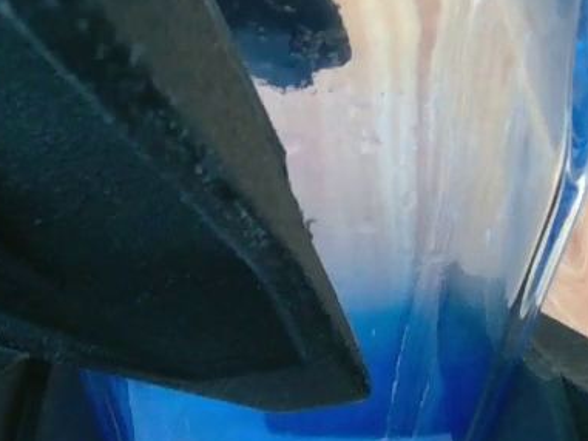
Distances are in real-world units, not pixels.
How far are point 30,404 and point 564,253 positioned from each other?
0.29 m

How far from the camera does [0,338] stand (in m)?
0.07

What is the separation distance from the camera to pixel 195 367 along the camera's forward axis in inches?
2.73

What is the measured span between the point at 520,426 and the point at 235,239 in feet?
0.17

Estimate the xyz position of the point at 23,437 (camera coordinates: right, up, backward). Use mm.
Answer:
(-31, -24, -77)

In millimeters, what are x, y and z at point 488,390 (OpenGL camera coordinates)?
(29, -25, -101)

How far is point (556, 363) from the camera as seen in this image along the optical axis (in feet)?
0.27

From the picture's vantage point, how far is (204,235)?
5.4cm

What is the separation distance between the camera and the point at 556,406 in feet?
0.24

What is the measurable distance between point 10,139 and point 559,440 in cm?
6.2

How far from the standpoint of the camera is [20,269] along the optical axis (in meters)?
0.06

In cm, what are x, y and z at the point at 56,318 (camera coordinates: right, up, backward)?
(-2.2, -0.9, -6.2)

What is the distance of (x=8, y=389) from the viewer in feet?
0.24

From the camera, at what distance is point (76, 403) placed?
0.10 m

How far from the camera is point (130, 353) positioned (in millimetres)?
67

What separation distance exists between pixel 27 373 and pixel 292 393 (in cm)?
3.1

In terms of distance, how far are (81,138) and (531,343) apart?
70mm
